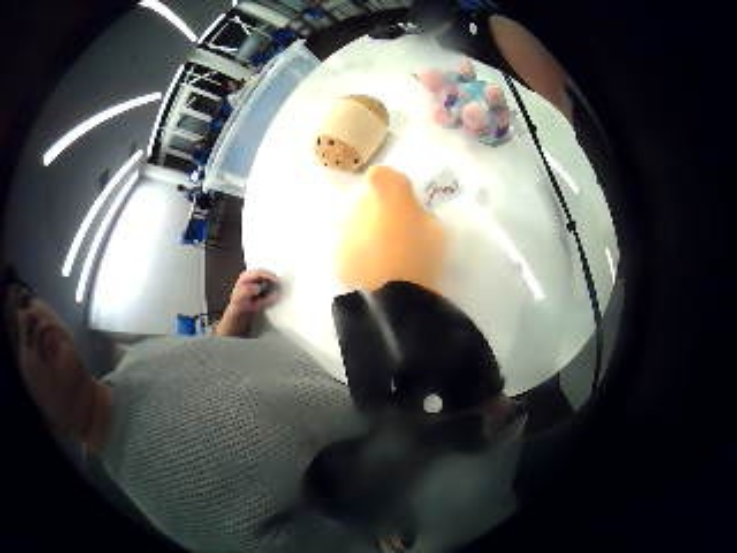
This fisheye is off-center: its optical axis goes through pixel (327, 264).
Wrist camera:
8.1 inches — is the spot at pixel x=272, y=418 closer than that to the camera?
Yes

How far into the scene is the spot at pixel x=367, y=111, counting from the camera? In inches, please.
7.7 inches

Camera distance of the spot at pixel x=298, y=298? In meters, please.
0.334 meters

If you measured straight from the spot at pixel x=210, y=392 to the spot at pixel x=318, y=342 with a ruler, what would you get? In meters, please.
0.184 meters

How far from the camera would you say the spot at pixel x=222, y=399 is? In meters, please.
0.126 meters

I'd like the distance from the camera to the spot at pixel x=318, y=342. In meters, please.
0.284 meters

